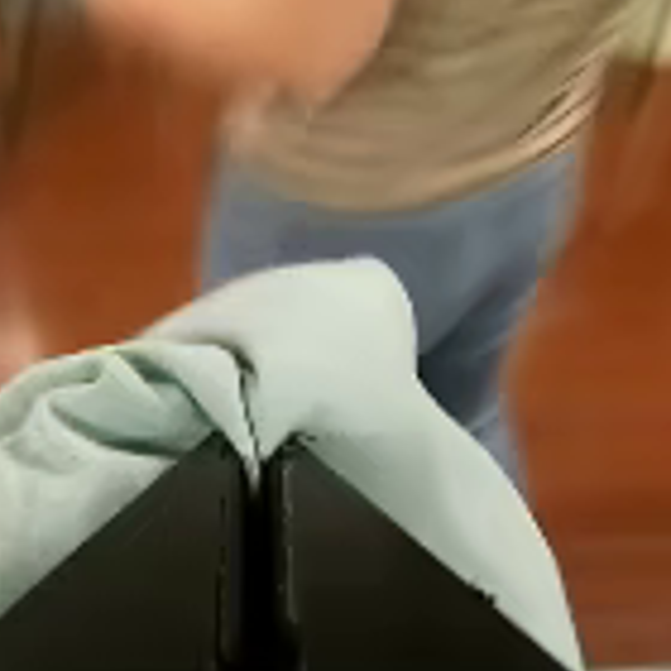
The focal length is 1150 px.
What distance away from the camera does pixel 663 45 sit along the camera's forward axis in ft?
9.031

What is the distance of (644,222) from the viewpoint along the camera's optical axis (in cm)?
226.3

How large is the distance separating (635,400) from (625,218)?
1.621 feet

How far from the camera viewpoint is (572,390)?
192.2 cm

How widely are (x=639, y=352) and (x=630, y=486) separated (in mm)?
304

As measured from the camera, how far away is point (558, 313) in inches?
81.12

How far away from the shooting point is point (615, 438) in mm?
1850

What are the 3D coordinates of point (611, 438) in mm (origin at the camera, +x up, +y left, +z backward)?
(-162, -434, -1850)

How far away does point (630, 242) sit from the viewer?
2.215 m

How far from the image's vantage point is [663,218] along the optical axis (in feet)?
7.462

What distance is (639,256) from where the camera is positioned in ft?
7.169

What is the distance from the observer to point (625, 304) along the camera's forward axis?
208.6 cm

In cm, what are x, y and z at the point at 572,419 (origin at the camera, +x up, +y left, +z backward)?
(-13.4, -37.9, -187.6)

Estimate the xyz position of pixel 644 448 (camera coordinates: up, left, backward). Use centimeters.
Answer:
(-17.6, -48.2, -183.7)
